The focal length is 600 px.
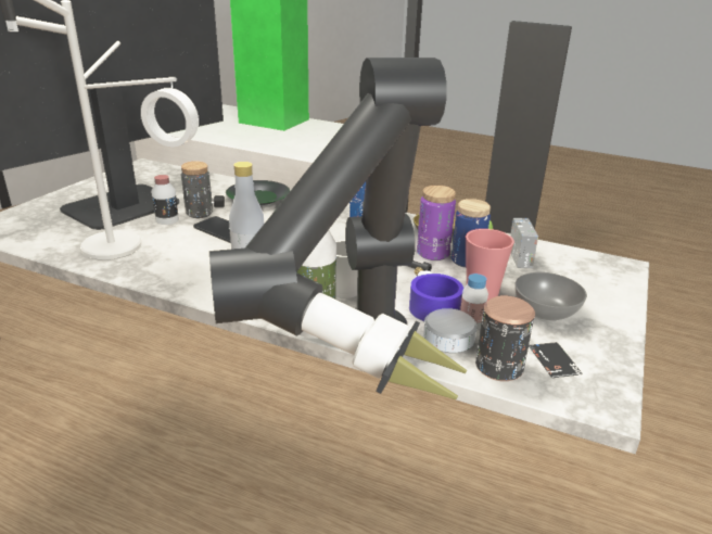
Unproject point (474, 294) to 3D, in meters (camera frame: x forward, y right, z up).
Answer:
(0.973, 0.195, -0.045)

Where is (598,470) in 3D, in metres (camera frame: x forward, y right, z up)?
(1.929, 0.798, -0.669)

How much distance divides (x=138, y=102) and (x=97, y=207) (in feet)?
0.838

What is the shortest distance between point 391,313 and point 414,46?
162.6 cm

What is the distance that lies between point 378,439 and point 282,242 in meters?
1.535

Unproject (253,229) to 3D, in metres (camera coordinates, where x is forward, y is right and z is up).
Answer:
(1.042, -0.176, 0.065)

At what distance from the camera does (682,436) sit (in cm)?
207.0

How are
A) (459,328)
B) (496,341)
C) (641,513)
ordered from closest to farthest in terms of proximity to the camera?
1. (496,341)
2. (459,328)
3. (641,513)

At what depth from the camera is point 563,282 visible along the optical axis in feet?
3.541

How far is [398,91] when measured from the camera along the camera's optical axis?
0.686 m

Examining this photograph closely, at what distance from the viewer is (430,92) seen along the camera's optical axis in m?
0.695

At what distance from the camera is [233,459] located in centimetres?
195.3

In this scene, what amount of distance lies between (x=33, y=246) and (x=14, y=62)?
0.351 meters

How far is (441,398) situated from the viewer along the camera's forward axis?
222.8 cm

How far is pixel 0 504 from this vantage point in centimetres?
179.3

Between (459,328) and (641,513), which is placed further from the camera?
(641,513)

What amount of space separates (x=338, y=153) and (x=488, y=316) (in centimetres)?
33.9

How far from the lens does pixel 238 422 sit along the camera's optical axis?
2102mm

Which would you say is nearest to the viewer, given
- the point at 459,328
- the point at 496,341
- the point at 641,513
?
the point at 496,341

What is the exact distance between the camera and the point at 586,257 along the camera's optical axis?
4.112 ft

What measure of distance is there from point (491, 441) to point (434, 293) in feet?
3.764
